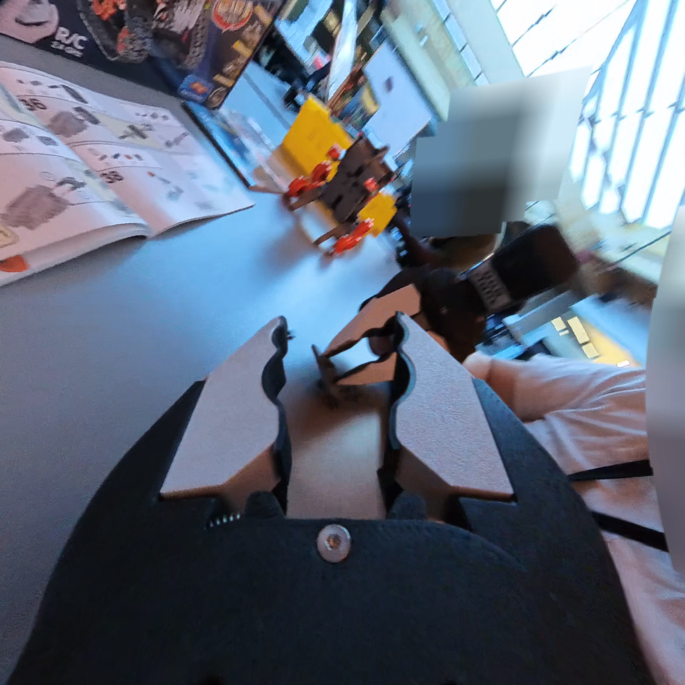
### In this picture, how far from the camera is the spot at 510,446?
Around 7.1 cm

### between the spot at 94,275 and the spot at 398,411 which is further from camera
The spot at 94,275

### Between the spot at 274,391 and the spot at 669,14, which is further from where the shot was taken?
The spot at 669,14

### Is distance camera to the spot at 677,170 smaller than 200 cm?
Nope

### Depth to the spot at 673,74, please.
Around 425.1 cm

